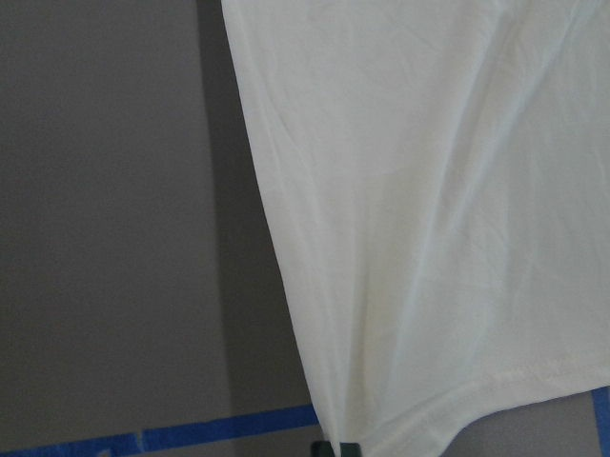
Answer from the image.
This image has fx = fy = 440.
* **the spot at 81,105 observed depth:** 0.226 metres
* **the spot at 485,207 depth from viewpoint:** 0.253 metres
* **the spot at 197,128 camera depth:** 0.230 metres
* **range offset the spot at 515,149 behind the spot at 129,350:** 0.040 metres
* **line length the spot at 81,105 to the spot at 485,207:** 0.225 metres
